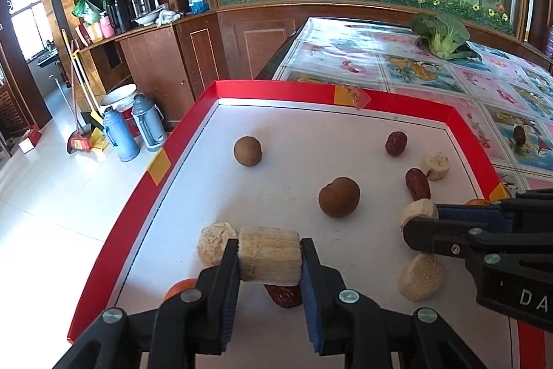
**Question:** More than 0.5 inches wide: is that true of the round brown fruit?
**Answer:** yes

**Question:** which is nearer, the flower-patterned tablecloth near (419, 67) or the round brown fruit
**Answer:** the round brown fruit

